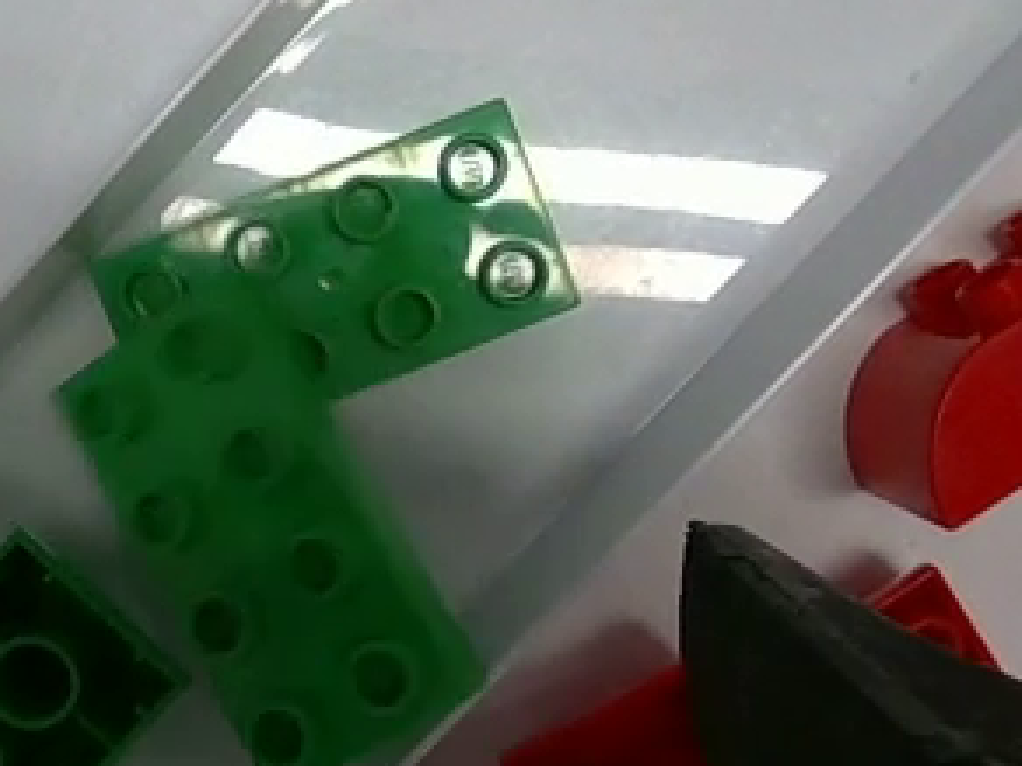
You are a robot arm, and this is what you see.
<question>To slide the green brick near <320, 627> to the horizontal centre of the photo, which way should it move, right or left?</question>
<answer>right</answer>
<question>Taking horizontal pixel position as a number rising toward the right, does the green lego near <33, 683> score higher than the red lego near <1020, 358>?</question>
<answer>no</answer>
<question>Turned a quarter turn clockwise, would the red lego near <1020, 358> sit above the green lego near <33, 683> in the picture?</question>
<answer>no</answer>
